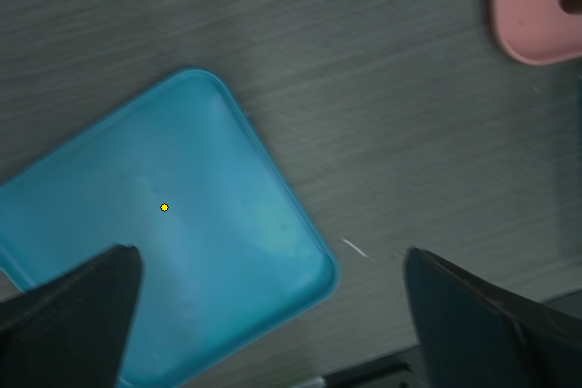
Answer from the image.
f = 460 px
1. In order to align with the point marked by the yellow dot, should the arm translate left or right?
Left
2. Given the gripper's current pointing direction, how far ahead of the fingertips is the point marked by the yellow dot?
11.1 cm
